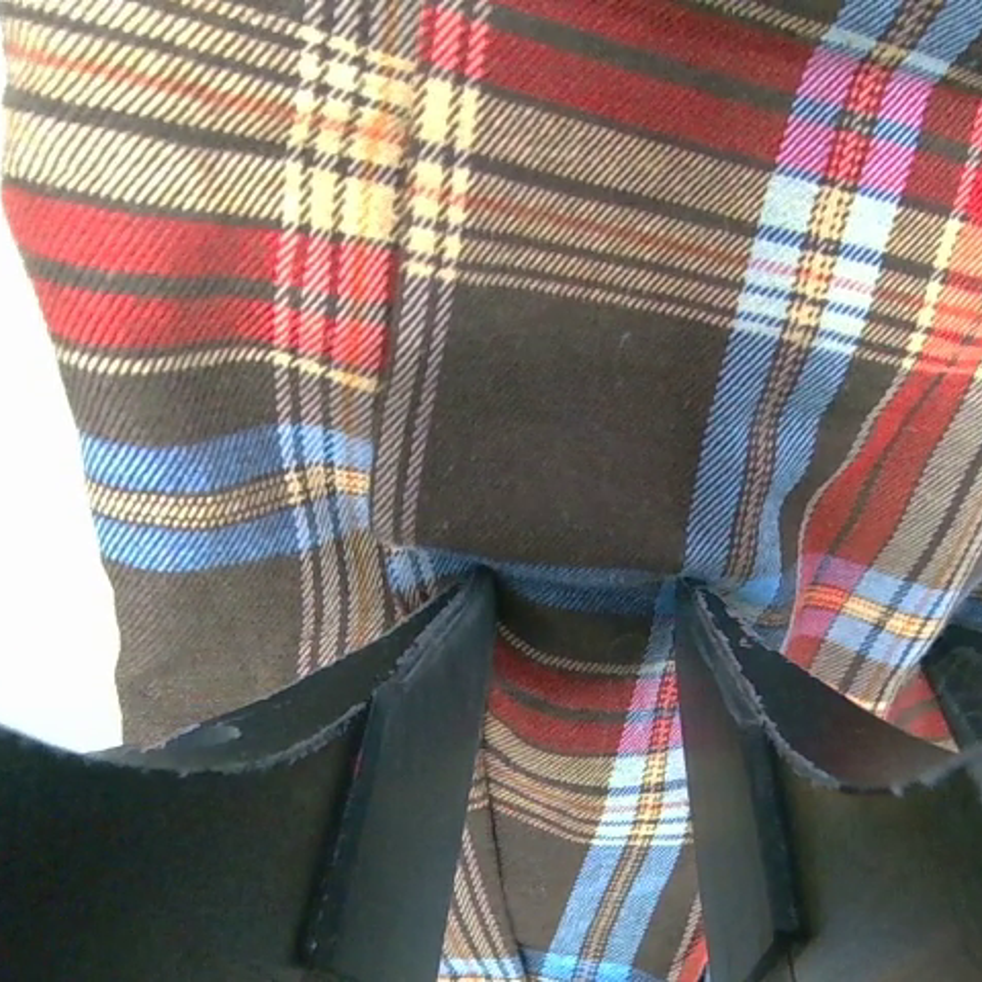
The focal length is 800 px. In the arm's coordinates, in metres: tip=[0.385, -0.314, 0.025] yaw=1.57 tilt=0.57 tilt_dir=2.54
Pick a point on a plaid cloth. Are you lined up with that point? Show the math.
Plaid cloth: at (831, 311)
Going straight down, the gripper lands at: (581, 591)
Gap right in the image ~ 0.036 m
Gap up in the image ~ 0.053 m
Image right, in the arm's axes = (cos(yaw), sin(yaw)) = (cos(1.57), sin(1.57)) = (0.001, 1.000)
Image up, in the arm's axes = (-sin(yaw), cos(yaw)) = (-1.000, 0.001)
Move = gap right * image right + gap up * image up = 0.036 * (0.001, 1.000) + 0.053 * (-1.000, 0.001) = (-0.053, 0.036) m
New position = tip + move = (0.385, -0.314) + (-0.053, 0.036) = (0.332, -0.278) m
Distance to move = sqrt((-0.053)**2 + 0.036**2) = 0.064 m
Lined up (within 0.02 m)? 0.064 >= 0.02, so no
